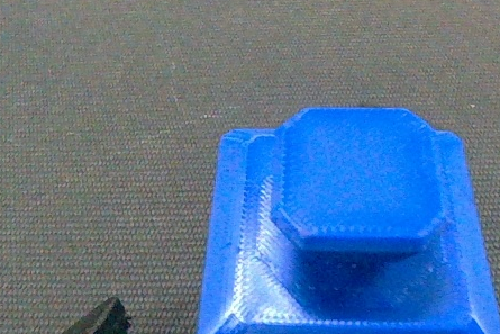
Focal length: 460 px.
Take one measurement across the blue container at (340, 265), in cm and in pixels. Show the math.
Actual size: about 4.6 cm
Edges: (206, 265), (488, 265)
Size in pixels = 488 - 206 = 282 px
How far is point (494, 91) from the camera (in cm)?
19.0
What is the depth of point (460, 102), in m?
0.185
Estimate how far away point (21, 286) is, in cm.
14.3
